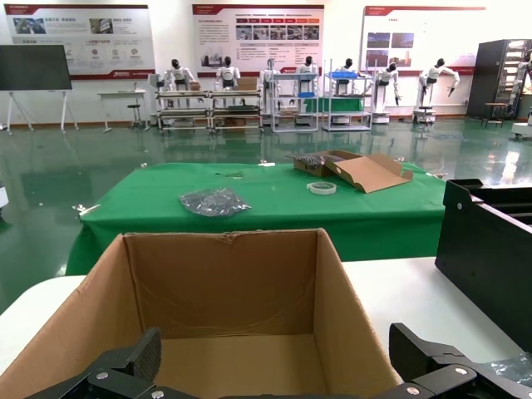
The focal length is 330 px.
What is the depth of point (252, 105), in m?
6.58
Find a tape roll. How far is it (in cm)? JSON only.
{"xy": [322, 188], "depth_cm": 109.3}
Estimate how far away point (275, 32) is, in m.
7.13
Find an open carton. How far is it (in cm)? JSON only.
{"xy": [366, 170], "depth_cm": 117.6}
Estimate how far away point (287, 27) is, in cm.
712.0
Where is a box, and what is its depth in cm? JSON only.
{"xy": [225, 283], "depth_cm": 40.9}
